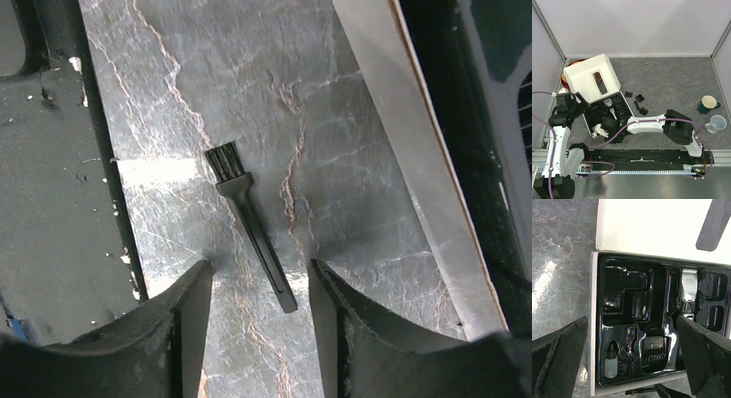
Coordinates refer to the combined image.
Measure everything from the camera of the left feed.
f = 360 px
Is the separation between the small brush at (250, 229) and the tool tip below 39 mm? Yes or no?
Answer:
yes
